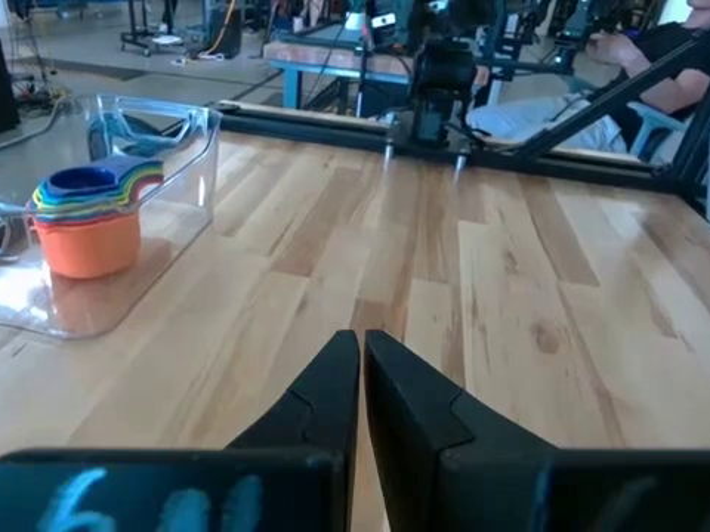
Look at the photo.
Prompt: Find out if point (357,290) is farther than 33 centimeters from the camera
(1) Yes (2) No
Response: (1) Yes

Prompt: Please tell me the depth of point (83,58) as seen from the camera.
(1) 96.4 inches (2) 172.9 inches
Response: (2) 172.9 inches

